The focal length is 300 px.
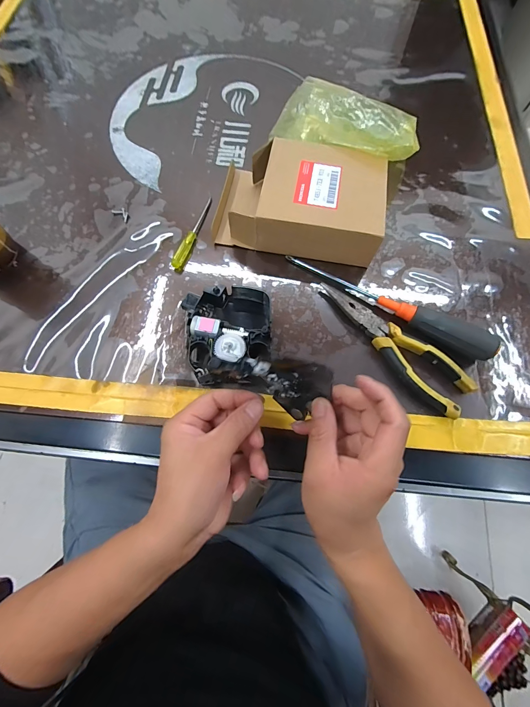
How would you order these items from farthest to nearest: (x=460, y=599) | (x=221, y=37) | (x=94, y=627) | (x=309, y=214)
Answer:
(x=460, y=599)
(x=221, y=37)
(x=309, y=214)
(x=94, y=627)

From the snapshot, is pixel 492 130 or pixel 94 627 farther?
pixel 492 130

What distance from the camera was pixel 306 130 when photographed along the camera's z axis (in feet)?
1.39

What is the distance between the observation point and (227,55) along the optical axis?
1.822ft

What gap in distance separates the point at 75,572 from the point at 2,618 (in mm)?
67

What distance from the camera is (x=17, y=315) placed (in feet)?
1.18

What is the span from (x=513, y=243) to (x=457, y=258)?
86mm

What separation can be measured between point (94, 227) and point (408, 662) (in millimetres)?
562

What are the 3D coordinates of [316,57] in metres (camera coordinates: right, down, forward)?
(0.095, -0.540, 0.554)

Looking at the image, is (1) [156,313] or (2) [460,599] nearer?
(1) [156,313]

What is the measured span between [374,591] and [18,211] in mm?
600

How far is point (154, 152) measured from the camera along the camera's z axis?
458 millimetres

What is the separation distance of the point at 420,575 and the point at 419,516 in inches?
6.94

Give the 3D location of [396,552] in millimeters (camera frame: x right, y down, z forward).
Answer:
(448, 678, 1036)

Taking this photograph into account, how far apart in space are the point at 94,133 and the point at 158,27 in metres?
0.31

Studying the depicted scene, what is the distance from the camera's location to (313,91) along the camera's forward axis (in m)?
0.44

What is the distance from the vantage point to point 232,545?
0.42m

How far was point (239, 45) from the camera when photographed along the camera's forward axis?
56.9cm

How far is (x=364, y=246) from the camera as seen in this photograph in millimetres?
344

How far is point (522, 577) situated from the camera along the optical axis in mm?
987

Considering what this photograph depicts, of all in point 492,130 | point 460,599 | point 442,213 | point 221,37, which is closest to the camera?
point 442,213

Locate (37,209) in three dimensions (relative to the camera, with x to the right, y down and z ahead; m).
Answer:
(-0.309, -0.195, 0.412)

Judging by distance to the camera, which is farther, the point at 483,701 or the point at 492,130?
the point at 492,130
